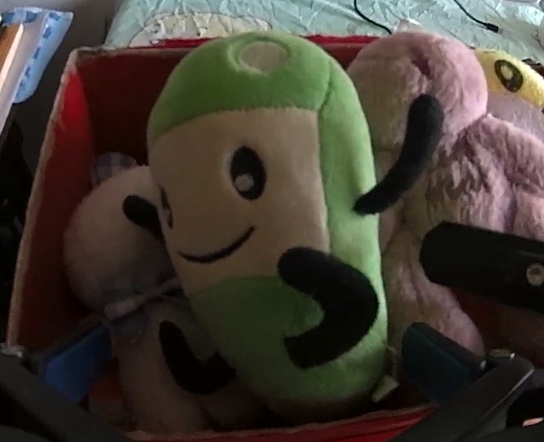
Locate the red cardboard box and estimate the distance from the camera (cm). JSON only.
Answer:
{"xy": [47, 199], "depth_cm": 16.1}

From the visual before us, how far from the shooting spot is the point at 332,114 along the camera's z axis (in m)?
0.124

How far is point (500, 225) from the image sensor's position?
0.155 metres

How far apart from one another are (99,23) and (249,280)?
62.9cm

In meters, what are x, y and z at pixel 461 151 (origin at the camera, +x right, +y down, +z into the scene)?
(0.072, -0.026, 0.160)

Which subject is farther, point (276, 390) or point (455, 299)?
point (455, 299)

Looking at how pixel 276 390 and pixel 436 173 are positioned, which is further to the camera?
pixel 436 173

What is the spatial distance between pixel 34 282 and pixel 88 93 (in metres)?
0.125

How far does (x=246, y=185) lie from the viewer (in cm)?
12.0

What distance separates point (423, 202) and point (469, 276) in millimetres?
68

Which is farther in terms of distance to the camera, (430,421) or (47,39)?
(47,39)

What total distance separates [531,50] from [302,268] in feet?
1.958

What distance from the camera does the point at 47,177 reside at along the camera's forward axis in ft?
0.535

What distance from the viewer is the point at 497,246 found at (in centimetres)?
9.2

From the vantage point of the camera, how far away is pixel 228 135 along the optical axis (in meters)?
0.120

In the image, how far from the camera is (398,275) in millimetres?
161

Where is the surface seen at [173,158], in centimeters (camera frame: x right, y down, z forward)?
(-2.8, -1.8, 12.6)

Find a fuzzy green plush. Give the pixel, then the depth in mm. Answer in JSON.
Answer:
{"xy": [272, 211], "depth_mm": 119}

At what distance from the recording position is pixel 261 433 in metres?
0.119
